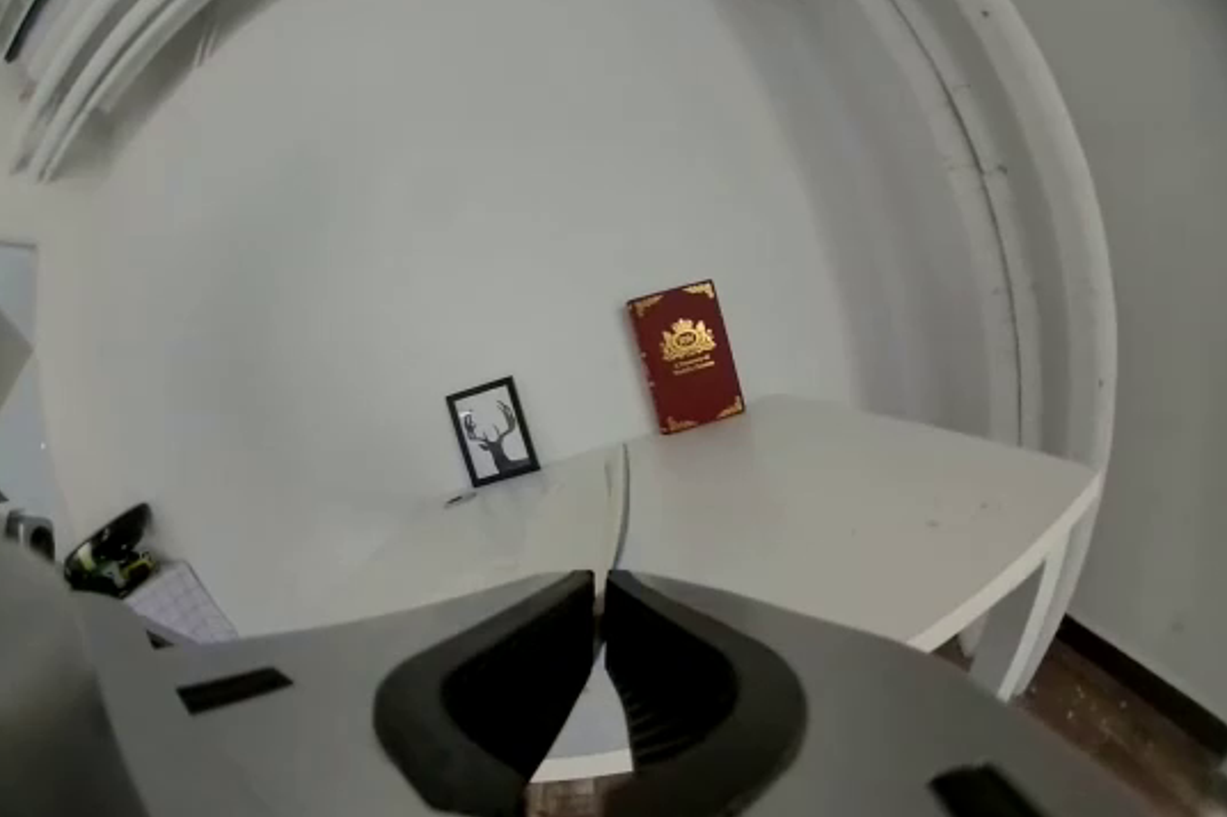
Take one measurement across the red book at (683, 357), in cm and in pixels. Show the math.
True size ≈ 16.7 cm
Edges: (647, 367), (729, 346)
Apparent size = √((729 - 647)² + (367 - 346)²) = 85 px
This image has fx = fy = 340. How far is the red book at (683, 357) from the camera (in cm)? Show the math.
Depth = focal length × true size / apparent size = 340 × 16.7 / 85 = 66.8 cm
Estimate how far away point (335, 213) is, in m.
0.61
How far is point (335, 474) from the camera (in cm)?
69.9
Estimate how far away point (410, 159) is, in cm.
60.9
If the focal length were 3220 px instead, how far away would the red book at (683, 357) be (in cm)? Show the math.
Depth = focal length × true size / apparent size = 3220 × 16.7 / 85 = 632.6 cm
